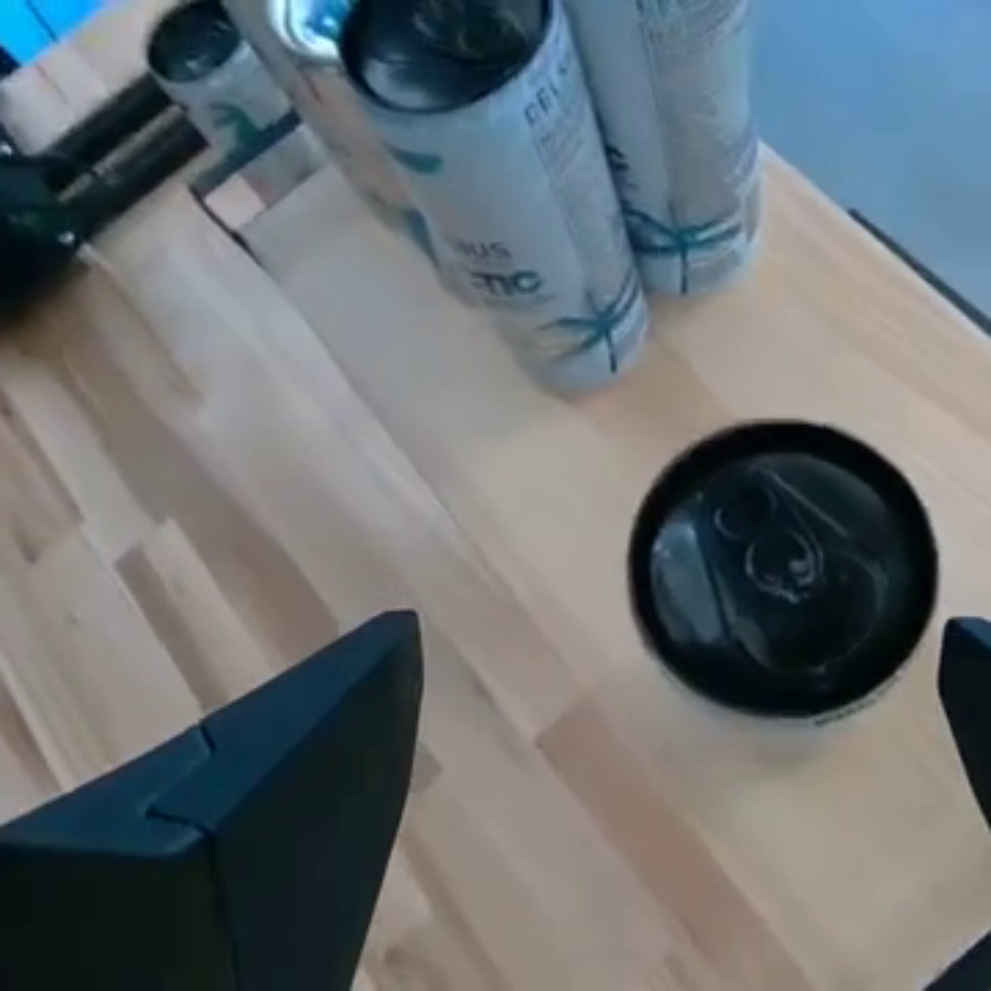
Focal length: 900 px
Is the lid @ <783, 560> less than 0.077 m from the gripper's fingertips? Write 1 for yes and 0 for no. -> 1
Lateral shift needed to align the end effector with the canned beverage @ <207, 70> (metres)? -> Best guess: 0.213 m to the left.
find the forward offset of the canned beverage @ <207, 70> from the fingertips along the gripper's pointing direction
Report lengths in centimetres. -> Still 38.2 cm.
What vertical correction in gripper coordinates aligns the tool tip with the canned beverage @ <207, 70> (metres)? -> Go 0.098 m up.
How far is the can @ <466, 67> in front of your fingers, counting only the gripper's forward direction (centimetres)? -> Close to 13.4 cm.
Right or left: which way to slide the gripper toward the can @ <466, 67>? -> Left, I think.
